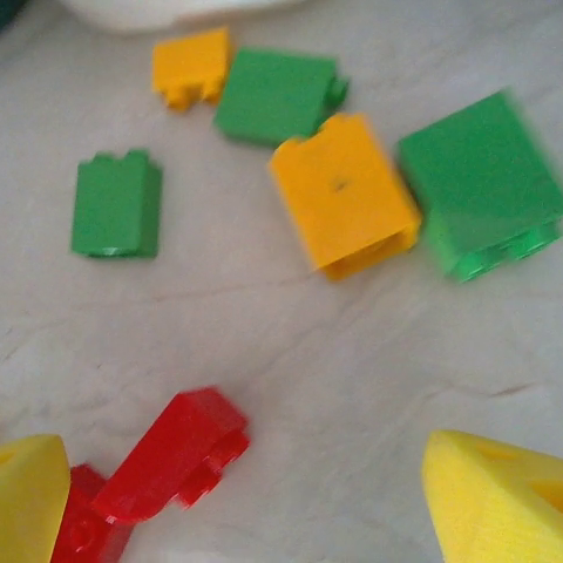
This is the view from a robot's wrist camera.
**Question:** For alignment with the green lego at pixel (488,190), would you move the gripper left or right?
**Answer:** Right.

**Question:** To line the hand up with the green brick at pixel (279,99), how far left or right, and how far up or down?
**Answer:** Right by 0.5 inches, up by 2.3 inches.

**Question:** left or right for the red lego at pixel (177,462)
**Answer:** Left.

**Question:** Point the gripper at the red lego at pixel (177,462): going by the camera picture, up or down?
**Answer:** Down.

**Question:** camera view, up or down, to get the fingers pointed at the green lego at pixel (488,190)
**Answer:** Up.

**Question:** How far is the green brick at pixel (279,99) beyond where the jaws currently end, along the gripper axis?
**Answer:** 4.2 inches.

